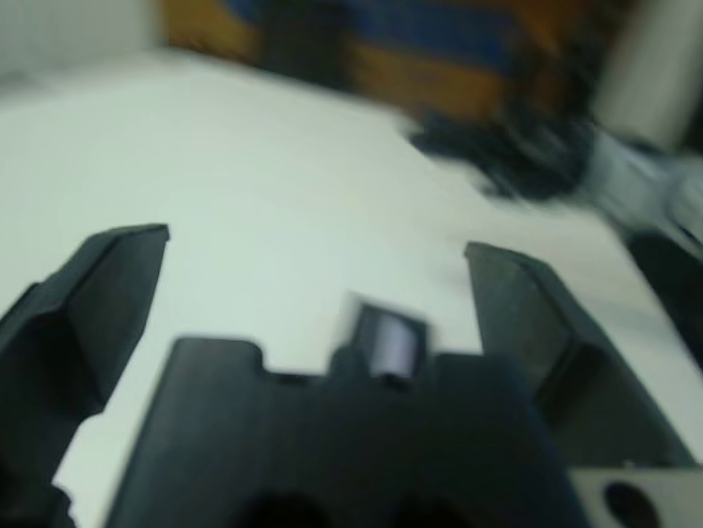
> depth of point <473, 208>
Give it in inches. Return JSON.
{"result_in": 18.0}
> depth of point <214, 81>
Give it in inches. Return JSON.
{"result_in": 27.9}
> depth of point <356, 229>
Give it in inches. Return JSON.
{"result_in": 14.8}
